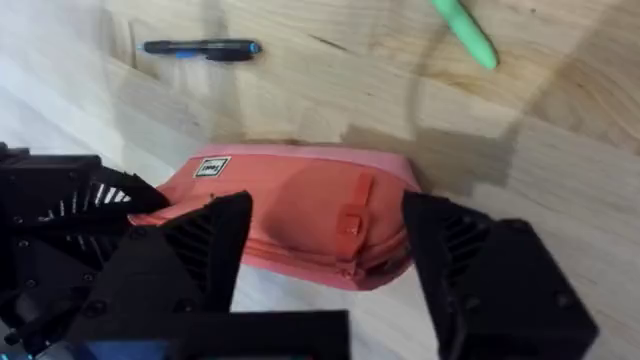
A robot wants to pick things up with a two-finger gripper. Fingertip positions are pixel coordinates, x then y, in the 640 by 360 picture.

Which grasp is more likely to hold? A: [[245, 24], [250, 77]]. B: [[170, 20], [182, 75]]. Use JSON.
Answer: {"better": "B", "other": "off_balance"}

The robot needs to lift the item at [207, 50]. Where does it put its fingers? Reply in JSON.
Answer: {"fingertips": [[197, 25], [203, 70]]}

